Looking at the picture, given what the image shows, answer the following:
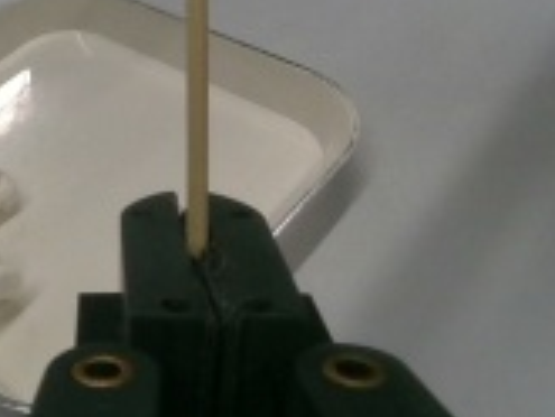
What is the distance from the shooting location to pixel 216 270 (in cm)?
9.0

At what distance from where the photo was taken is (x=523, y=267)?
22.7cm

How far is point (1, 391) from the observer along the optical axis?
6.51 inches

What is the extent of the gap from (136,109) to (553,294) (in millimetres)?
144

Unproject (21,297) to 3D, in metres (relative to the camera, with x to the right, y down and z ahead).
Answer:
(-0.074, 0.026, 0.202)

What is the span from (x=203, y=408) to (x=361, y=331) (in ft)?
0.427

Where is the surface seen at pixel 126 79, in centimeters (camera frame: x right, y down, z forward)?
(-5.7, -4.9, 27.2)

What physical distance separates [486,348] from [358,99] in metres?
0.104

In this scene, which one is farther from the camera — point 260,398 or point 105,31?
point 105,31

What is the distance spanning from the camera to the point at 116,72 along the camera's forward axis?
0.899 feet

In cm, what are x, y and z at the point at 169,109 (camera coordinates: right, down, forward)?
(-3.9, -3.6, 26.2)

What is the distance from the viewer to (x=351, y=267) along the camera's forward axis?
222 mm

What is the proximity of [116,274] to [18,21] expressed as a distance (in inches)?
5.01

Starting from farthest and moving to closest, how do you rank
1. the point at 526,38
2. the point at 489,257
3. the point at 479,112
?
the point at 526,38 > the point at 479,112 > the point at 489,257

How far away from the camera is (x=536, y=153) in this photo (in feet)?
0.853

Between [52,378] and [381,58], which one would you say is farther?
[381,58]

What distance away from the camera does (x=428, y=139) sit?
0.261 meters

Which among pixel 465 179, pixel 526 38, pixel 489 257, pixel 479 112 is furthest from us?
pixel 526 38

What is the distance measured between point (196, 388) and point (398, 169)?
17.9 cm

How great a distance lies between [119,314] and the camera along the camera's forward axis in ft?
0.281

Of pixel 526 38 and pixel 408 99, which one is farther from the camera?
pixel 526 38

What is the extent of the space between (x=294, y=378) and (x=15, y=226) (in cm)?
16.8

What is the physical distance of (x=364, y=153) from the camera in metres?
0.255
